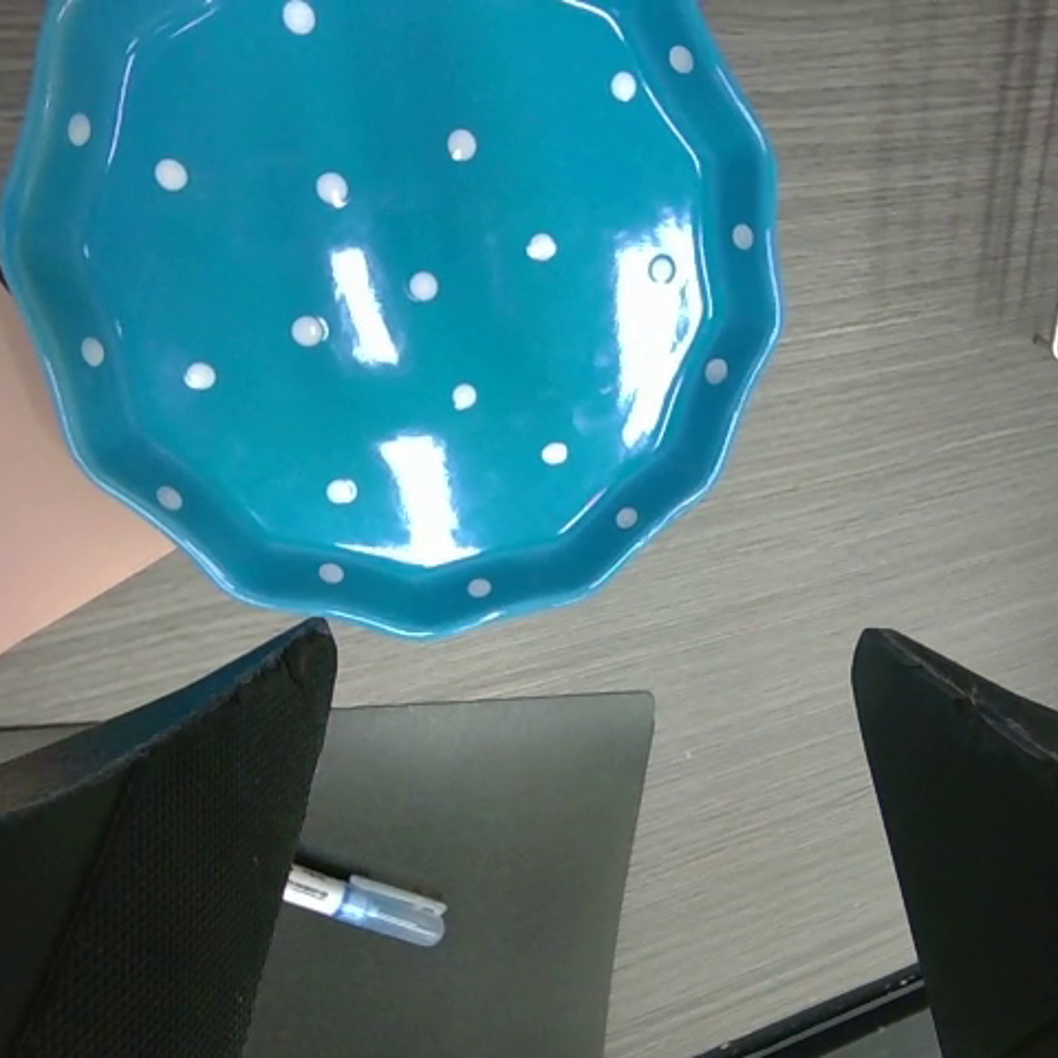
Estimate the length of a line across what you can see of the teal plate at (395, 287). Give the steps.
True size ≈ 19.3 cm
Opposite edges: (27, 317), (779, 317)
Size in pixels = 779 − 27 = 752 px
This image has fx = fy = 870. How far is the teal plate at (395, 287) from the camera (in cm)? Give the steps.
Depth = focal length × true size / size in pixels = 870 × 19.3 / 752 = 22.3 cm
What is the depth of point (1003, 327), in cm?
32.5
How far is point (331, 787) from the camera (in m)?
0.287
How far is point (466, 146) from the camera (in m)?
0.228
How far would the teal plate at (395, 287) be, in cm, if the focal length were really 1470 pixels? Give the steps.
Depth = focal length × true size / size in pixels = 1470 × 19.3 / 752 = 37.7 cm
